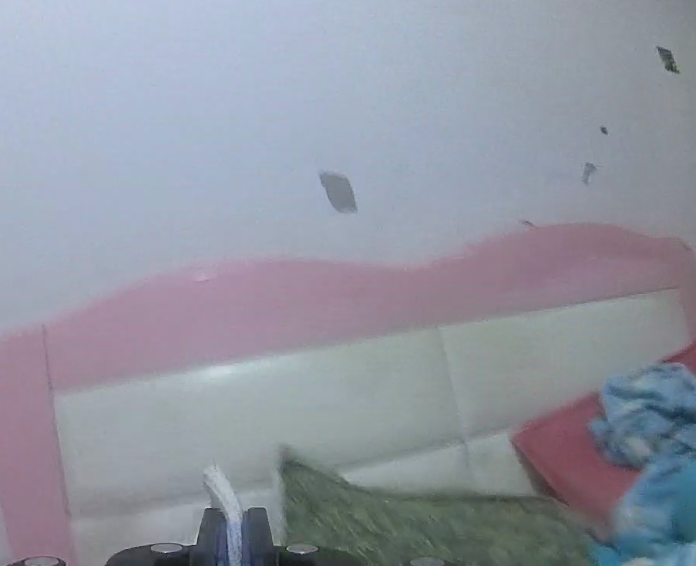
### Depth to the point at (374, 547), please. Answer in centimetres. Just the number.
58.6

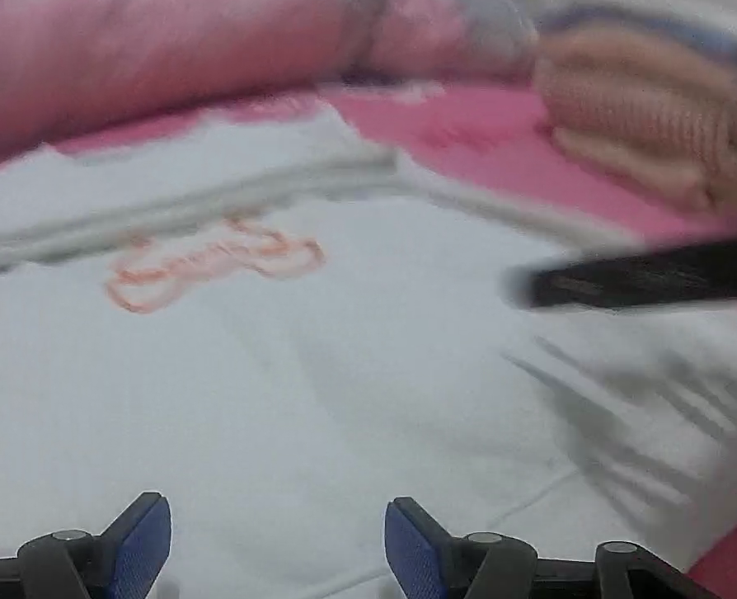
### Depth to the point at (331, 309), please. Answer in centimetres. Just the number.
29.4

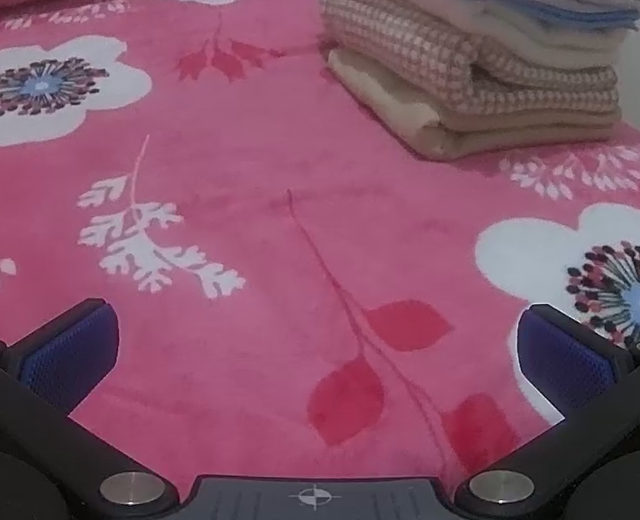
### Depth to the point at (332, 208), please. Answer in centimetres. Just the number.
45.6

